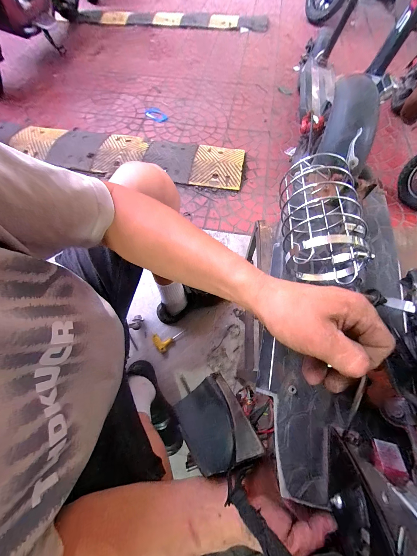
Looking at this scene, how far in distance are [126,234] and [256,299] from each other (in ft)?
0.584

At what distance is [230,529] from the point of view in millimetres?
267

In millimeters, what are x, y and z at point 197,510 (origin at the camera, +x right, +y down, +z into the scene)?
(-14, 302, 281)

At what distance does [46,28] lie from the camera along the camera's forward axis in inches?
60.11

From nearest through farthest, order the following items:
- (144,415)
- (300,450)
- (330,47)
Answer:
(300,450) → (144,415) → (330,47)

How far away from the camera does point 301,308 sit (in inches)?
7.64

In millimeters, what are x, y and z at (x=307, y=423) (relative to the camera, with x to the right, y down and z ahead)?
(135, 197, 293)

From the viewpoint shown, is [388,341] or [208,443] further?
[208,443]

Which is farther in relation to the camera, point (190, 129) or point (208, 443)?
point (190, 129)

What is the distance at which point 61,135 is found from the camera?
3.836 ft

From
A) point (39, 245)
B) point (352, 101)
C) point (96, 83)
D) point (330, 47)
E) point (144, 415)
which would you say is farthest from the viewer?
point (96, 83)

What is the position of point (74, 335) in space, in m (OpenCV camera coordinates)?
(-0.171, 0.073, 0.275)

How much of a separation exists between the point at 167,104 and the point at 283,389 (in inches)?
65.34

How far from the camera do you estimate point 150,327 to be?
0.791m

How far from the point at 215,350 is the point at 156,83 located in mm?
1824

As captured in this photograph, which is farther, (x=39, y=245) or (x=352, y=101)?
(x=352, y=101)

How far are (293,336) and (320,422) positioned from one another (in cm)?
19.4

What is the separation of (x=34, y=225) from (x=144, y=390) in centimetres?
54.9

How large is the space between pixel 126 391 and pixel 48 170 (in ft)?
1.446

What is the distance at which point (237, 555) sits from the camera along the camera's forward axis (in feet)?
1.878

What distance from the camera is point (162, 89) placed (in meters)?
1.471

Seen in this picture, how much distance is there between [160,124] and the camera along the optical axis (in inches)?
49.69

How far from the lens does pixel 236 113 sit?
51.12 inches
